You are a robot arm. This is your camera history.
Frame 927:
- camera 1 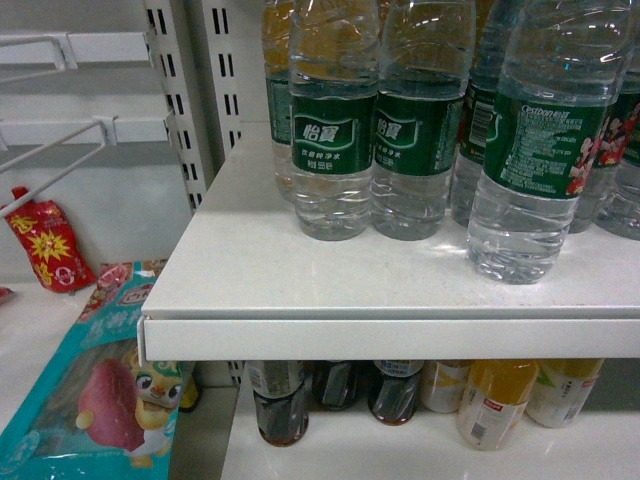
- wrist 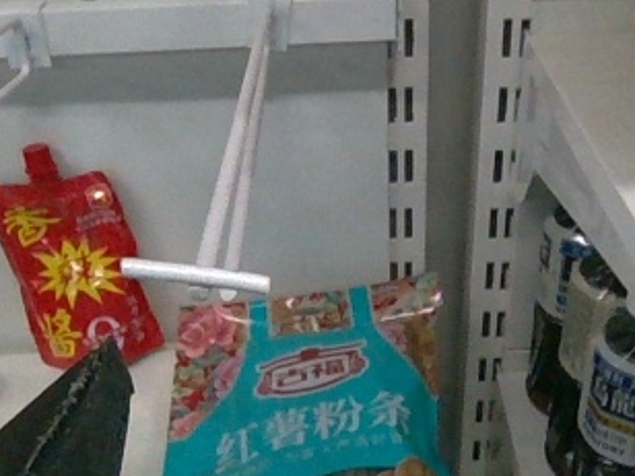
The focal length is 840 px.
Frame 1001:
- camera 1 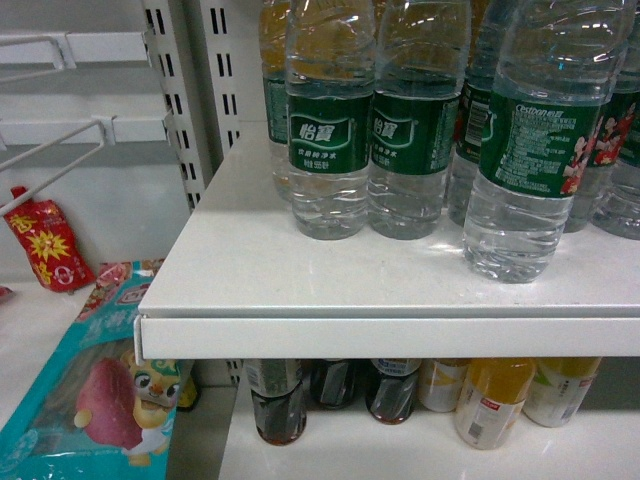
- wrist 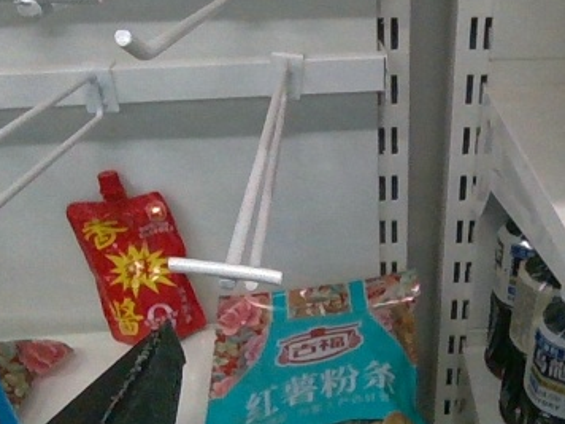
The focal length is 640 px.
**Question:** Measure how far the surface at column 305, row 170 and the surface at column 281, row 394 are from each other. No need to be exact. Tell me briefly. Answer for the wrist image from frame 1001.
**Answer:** Best guess: 20 cm.

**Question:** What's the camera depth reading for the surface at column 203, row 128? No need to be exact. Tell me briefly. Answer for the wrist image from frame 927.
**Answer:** Its depth is about 57 cm.

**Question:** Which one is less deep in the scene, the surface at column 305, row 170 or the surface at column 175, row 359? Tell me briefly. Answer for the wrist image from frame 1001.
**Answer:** The closer one is the surface at column 175, row 359.

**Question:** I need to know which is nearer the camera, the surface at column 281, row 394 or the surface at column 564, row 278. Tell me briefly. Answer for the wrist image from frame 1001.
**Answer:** The surface at column 564, row 278 is closer to the camera.

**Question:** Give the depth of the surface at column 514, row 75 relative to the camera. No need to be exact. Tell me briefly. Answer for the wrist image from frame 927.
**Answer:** The depth is 56 cm.

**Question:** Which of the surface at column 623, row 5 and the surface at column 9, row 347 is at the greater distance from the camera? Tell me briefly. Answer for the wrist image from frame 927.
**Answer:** Probably the surface at column 9, row 347.

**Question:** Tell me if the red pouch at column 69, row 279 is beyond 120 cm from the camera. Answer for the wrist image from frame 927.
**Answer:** no

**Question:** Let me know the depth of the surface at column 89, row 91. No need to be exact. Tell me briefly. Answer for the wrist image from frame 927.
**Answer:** Estimated at 55 cm.

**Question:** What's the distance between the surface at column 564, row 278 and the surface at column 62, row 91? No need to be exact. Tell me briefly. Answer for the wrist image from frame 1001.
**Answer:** Somewhere around 39 cm.

